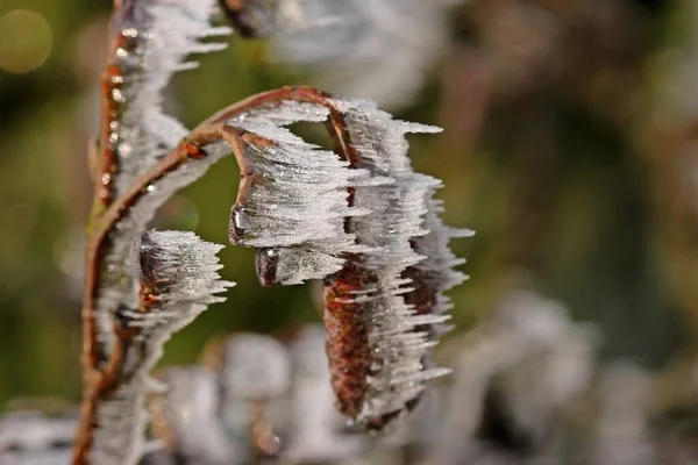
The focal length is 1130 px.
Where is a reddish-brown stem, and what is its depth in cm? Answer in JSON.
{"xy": [119, 209], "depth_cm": 15.6}
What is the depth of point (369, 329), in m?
0.150
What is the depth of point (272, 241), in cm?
13.6
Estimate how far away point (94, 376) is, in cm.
16.6
